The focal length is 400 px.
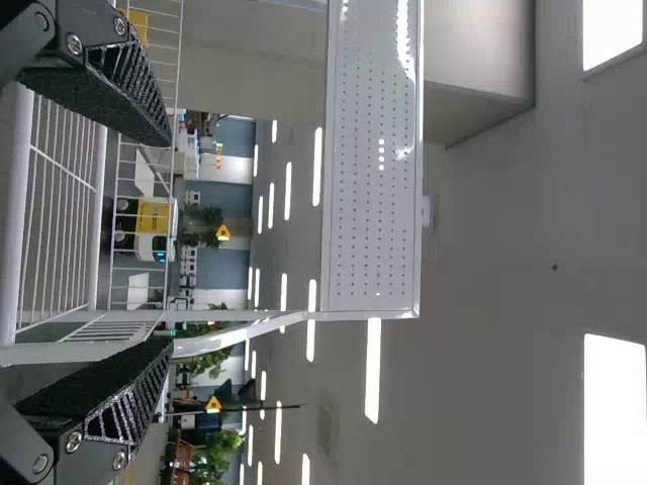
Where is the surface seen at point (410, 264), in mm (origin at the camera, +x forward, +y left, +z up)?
(732, -152, -44)

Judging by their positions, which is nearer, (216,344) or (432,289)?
(216,344)

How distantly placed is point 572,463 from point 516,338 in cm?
60.2

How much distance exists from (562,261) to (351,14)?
166.5 centimetres

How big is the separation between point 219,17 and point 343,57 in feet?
3.989

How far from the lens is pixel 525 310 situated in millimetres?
2089

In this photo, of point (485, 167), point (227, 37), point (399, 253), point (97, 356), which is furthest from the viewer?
point (485, 167)

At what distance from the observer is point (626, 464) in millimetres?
1551

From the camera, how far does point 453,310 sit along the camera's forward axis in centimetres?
267.9

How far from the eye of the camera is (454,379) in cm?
264.8

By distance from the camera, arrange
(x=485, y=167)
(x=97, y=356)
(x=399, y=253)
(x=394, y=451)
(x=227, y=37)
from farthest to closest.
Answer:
(x=394, y=451) → (x=485, y=167) → (x=227, y=37) → (x=399, y=253) → (x=97, y=356)

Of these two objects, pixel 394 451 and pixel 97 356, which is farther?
pixel 394 451

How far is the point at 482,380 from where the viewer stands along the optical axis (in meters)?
2.384

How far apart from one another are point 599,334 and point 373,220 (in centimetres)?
151.5

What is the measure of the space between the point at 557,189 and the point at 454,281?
96.1cm

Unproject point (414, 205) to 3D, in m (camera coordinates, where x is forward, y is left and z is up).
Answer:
(0.739, -0.161, 0.064)

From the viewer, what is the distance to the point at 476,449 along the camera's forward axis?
241.1 centimetres

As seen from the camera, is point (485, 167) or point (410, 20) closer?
point (410, 20)

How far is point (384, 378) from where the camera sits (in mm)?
3615

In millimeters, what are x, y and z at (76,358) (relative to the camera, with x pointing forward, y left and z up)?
(334, 213, -100)

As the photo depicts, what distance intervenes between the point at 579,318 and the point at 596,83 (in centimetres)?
105.9

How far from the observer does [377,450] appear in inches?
145.22

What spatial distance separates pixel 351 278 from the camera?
0.692m
